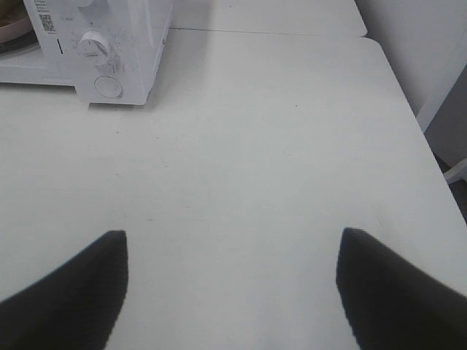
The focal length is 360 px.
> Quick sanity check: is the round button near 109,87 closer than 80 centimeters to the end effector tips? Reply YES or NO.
YES
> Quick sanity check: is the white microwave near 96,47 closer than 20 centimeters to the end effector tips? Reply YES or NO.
NO
